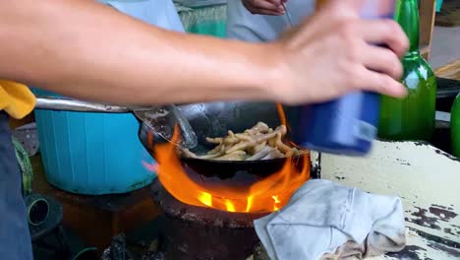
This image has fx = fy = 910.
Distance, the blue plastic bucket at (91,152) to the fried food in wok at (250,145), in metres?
0.700 m
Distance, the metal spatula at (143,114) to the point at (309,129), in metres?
0.484 m
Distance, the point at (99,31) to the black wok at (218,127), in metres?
0.784 m
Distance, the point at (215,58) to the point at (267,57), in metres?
0.064 m
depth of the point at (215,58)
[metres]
1.081 m
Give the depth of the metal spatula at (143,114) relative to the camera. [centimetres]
163.2 cm
